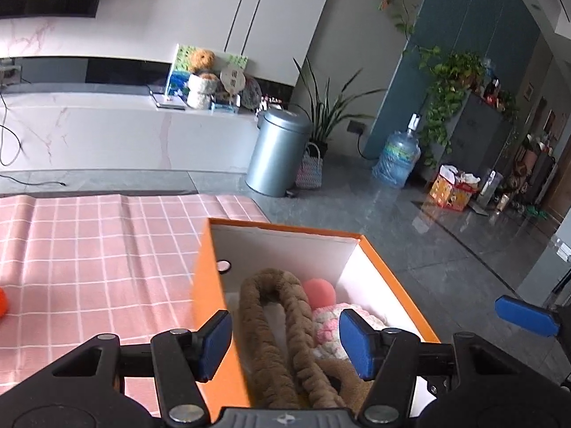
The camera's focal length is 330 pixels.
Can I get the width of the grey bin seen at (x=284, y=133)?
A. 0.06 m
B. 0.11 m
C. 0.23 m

C.

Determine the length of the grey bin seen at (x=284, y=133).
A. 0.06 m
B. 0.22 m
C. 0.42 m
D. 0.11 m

C.

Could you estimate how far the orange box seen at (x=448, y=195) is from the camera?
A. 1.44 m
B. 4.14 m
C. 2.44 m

C.

